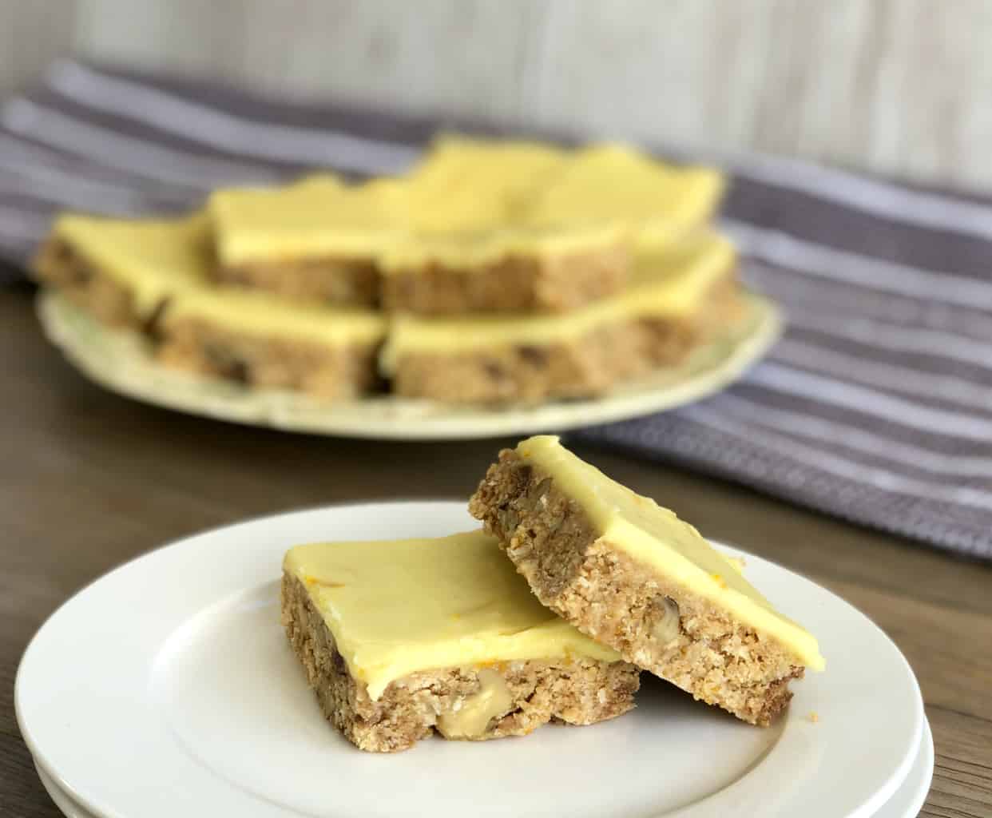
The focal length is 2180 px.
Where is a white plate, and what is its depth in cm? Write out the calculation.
Location: (389, 417)
Edges: (68, 357), (740, 375)
Span in the image = sqrt((740 - 68)^2 + (375 - 357)^2) = 672 px
Actual span: about 24.0 cm
Depth = focal length * actual span / span in the image = 2180 * 24.0 / 672 = 77.9 cm
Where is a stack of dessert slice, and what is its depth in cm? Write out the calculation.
Location: (422, 276)
Edges: (49, 286), (734, 266)
Span in the image = sqrt((734 - 49)^2 + (286 - 266)^2) = 685 px
Actual span: about 25.5 cm
Depth = focal length * actual span / span in the image = 2180 * 25.5 / 685 = 81.2 cm
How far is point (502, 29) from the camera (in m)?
1.15
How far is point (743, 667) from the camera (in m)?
0.57
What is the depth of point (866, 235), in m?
1.01
